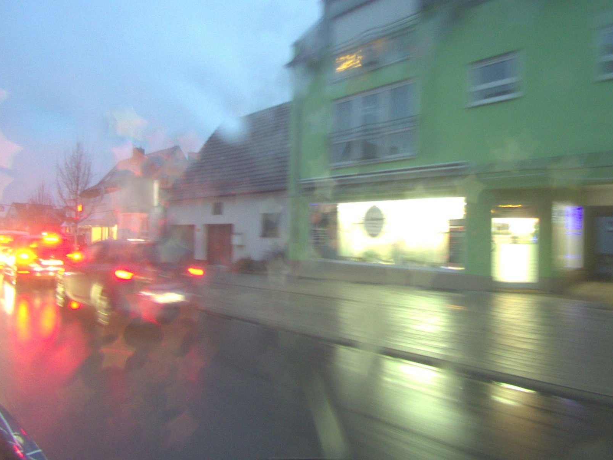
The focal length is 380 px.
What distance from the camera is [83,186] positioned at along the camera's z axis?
21.2m

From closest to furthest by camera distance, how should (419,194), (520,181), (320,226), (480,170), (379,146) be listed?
(520,181), (480,170), (419,194), (379,146), (320,226)

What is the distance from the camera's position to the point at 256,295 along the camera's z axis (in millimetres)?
16557

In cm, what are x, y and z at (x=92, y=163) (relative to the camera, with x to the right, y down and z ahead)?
(-1210, -364, 2158)

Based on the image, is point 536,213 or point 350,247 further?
point 350,247

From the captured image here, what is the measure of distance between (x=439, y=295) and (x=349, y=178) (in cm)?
421

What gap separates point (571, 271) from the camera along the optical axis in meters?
9.04

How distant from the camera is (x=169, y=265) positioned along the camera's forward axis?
22.1ft

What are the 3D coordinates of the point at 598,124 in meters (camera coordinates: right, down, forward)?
(5.92, -2.08, 7.76)

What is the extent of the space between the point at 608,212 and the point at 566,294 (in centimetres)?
906

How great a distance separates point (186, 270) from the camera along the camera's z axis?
274 inches

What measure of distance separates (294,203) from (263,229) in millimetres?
3514

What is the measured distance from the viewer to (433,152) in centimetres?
1013

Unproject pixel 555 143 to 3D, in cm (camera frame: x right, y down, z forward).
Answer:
(538, -181, 826)

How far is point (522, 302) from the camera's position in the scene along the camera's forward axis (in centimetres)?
930

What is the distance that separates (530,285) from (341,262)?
203 inches

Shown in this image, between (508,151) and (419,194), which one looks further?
(419,194)

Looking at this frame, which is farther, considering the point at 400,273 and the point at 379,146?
the point at 379,146

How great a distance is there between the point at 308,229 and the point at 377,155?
11.4ft

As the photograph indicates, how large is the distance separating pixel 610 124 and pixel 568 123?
0.71 metres

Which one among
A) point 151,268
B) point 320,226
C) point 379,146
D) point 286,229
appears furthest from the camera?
point 286,229

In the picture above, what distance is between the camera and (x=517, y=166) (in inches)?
344

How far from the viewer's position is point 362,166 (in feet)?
37.7
